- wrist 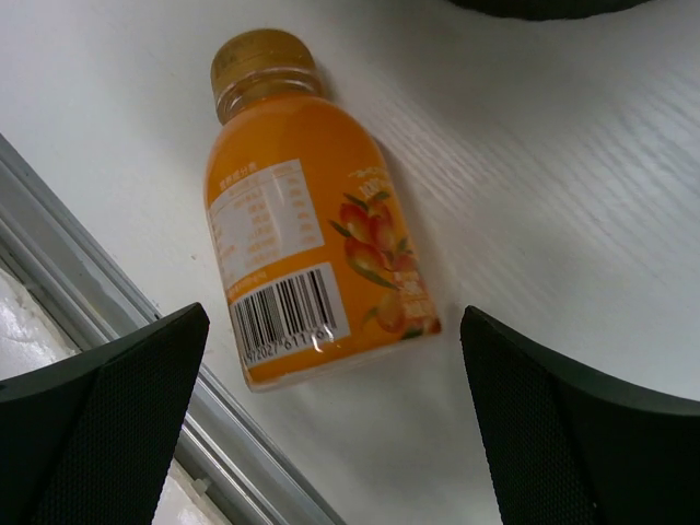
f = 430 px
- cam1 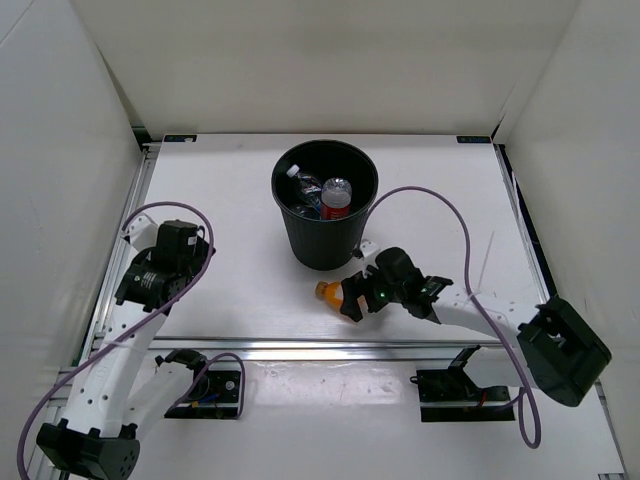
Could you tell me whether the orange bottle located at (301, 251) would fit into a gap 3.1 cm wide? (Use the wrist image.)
No.
